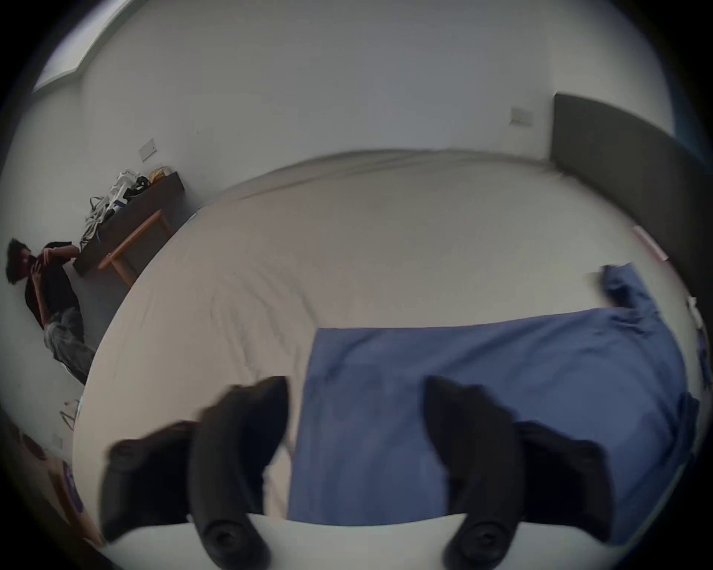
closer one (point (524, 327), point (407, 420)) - Point (407, 420)
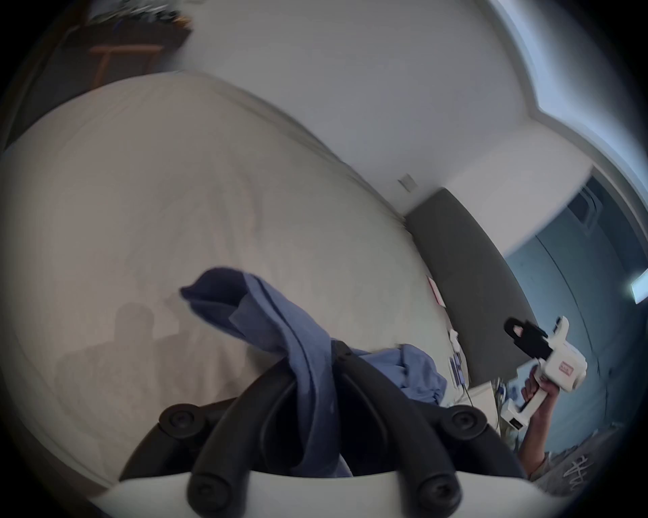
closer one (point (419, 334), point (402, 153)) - Point (419, 334)
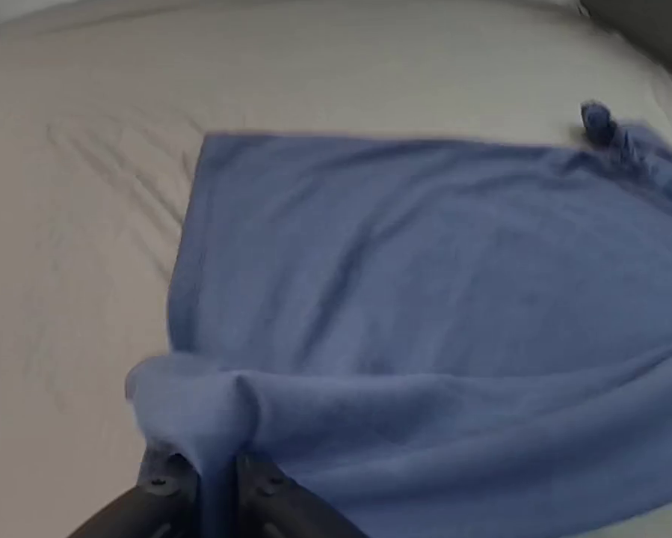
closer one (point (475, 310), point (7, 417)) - Point (7, 417)
